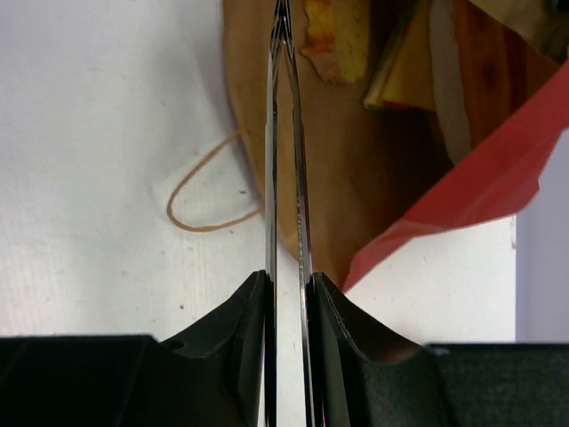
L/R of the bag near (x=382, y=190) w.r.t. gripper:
Right.
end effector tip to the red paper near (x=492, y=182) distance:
15.9 cm.
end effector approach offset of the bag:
20.9 cm.
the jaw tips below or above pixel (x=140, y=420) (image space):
Above.
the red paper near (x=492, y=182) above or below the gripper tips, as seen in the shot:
Above.
